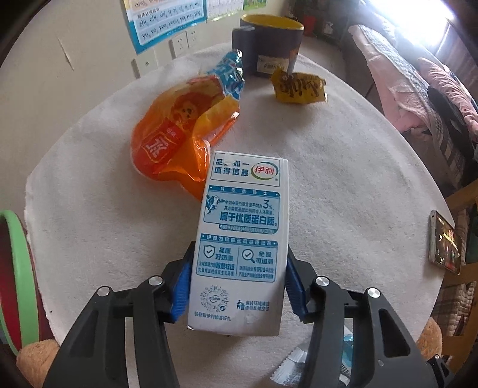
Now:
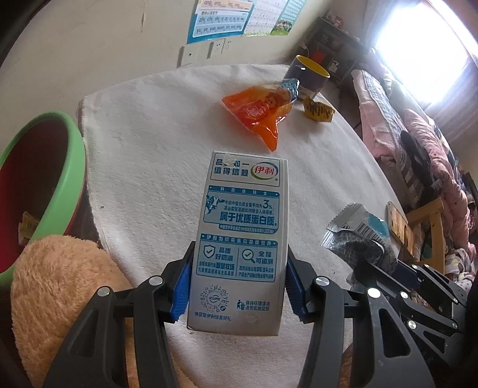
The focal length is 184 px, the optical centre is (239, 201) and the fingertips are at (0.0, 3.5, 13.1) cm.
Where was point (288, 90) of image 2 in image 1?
[217, 78]
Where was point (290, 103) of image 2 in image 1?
[229, 96]
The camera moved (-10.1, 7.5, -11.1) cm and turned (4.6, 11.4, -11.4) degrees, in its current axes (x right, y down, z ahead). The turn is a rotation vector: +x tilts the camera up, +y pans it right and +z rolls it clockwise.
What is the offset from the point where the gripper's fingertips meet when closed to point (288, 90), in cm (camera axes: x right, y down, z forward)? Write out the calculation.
Same point in image 1: (217, 78)
Lens distortion: too large to triangulate
Depth ≈ 23.6 cm
Right of the camera ≈ 7.6 cm
Down from the camera ≈ -16.9 cm
From the fingertips = (right, down, depth) - fingertips = (7.6, -16.9, 23.6) - (0.0, 3.5, 13.1) = (7.6, -20.4, 10.5) cm
Between the fingers? no
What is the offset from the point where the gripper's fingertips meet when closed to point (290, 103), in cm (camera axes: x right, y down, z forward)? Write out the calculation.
Same point in image 1: (229, 96)
Lens distortion: too large to triangulate
Depth ≈ 24.9 cm
Right of the camera ≈ 8.1 cm
Down from the camera ≈ -15.2 cm
From the fingertips = (right, down, depth) - fingertips = (8.1, -15.2, 24.9) - (0.0, 3.5, 13.1) = (8.1, -18.7, 11.8) cm
Between the fingers? no
